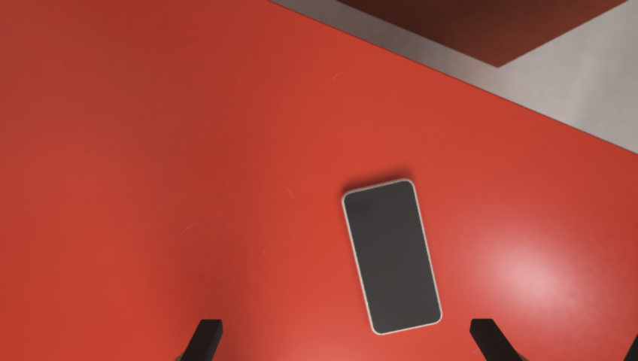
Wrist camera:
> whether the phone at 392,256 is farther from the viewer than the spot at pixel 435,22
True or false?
false
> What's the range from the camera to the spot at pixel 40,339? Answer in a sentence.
I'd say 335 mm.
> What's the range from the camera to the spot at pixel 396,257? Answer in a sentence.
It's 308 mm away.
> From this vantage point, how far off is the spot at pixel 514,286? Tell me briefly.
315 mm.
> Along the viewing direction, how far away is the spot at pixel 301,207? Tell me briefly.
316 mm.
